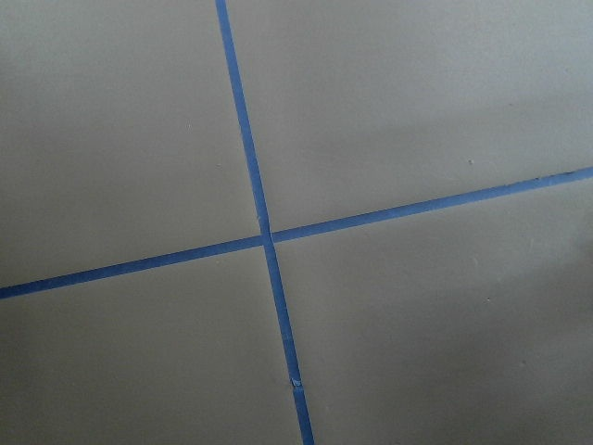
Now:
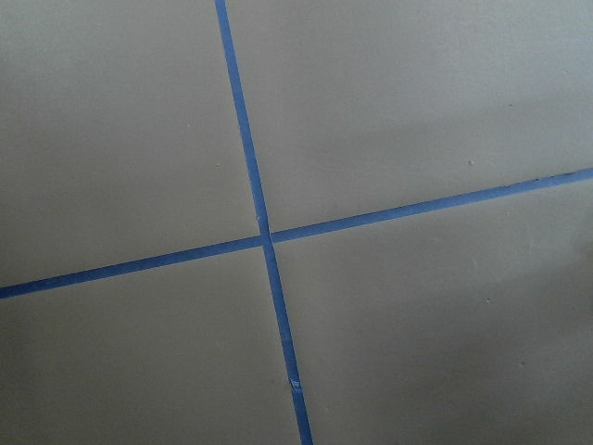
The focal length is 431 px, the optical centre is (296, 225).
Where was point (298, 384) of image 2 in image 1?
[299, 383]
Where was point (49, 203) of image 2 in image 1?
[51, 203]
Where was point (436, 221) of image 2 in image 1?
[437, 220]
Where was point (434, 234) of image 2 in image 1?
[434, 233]
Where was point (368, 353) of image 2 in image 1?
[369, 352]
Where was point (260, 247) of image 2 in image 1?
[261, 247]
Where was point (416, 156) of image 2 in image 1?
[416, 155]
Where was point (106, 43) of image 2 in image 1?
[106, 43]
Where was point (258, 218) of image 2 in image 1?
[258, 218]
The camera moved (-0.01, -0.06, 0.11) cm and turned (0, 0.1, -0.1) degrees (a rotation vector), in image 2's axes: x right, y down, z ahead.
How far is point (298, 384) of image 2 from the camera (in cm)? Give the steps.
Match in image 1: (299, 383)
Lens distortion: small
Without the rotation = (299, 383) rotated by (0, -0.1, 0.1) degrees = (298, 383)
Shift in y = 383 - 384 = -1 px, too small to triangulate
Estimated depth: about 38.6 cm
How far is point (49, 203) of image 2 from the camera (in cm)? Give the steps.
Match in image 1: (51, 203)
Lens distortion: small
Without the rotation = (51, 203) rotated by (0, -0.1, 0.1) degrees = (50, 203)
Shift in x = 50 - 49 = 1 px, too small to triangulate
Estimated depth: about 40.1 cm
